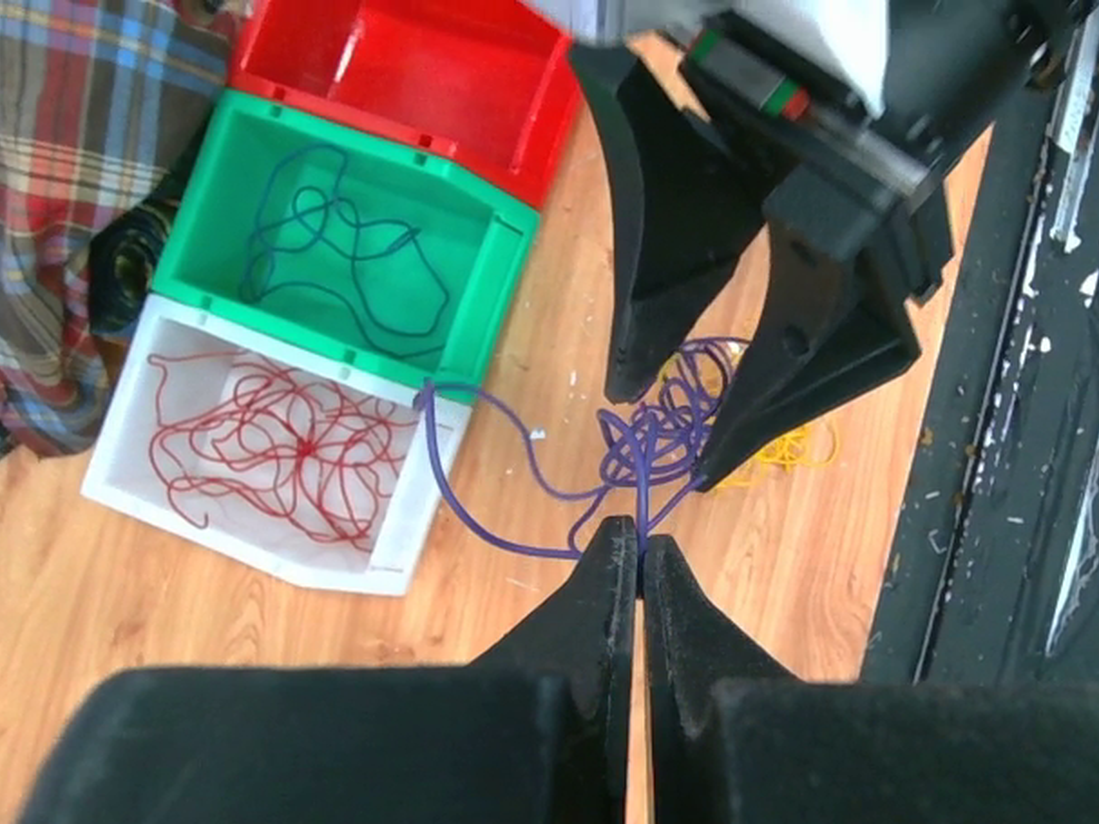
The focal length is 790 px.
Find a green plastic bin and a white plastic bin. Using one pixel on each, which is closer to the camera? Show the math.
Green plastic bin: pixel (344, 245), depth ≈ 49.8 cm
White plastic bin: pixel (180, 334), depth ≈ 44.8 cm
Comparison: 44.8 < 49.8
Closer: white plastic bin
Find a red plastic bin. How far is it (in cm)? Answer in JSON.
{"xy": [440, 73], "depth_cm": 49.7}
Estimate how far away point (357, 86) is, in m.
0.50
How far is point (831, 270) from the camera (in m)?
0.16
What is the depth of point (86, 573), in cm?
51.6
